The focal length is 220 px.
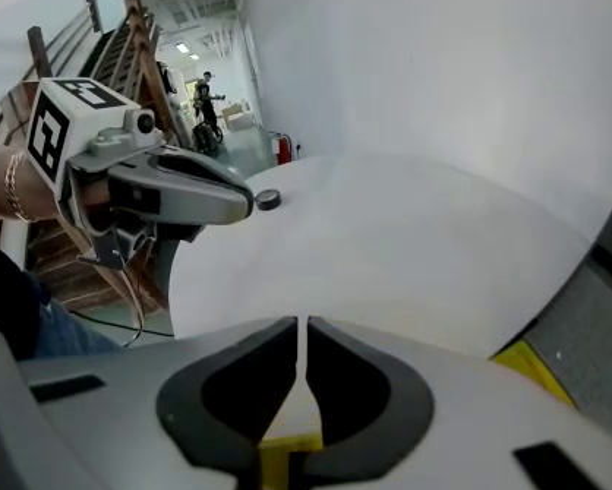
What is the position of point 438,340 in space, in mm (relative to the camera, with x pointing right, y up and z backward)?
(126, -95, -191)

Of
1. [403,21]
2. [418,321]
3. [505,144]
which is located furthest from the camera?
[403,21]

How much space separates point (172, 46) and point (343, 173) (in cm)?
441.2

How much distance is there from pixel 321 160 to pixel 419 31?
0.394 m

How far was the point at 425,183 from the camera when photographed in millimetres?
377

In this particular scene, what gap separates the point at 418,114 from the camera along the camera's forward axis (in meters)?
0.457

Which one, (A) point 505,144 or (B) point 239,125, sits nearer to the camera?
(A) point 505,144

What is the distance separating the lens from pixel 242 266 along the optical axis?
309 millimetres

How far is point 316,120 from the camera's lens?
1.114 meters

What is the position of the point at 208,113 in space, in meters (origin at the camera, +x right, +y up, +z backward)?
(-1.577, 2.060, -2.935)

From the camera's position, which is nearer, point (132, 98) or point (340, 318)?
point (340, 318)

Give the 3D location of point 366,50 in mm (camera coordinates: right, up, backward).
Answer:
(193, 590, -503)

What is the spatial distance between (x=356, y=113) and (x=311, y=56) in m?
0.495

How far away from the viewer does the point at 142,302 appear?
1.105 m

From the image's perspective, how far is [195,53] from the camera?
263.8cm

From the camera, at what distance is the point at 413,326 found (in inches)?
8.14

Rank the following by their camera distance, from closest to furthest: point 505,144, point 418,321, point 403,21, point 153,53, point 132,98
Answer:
point 418,321, point 505,144, point 403,21, point 132,98, point 153,53

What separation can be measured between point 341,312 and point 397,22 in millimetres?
647

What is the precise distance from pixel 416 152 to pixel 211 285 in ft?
1.883

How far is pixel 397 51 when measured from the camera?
0.408m

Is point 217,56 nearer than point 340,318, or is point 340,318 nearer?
point 340,318

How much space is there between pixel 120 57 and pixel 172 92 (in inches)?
51.19

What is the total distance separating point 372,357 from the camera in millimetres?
74
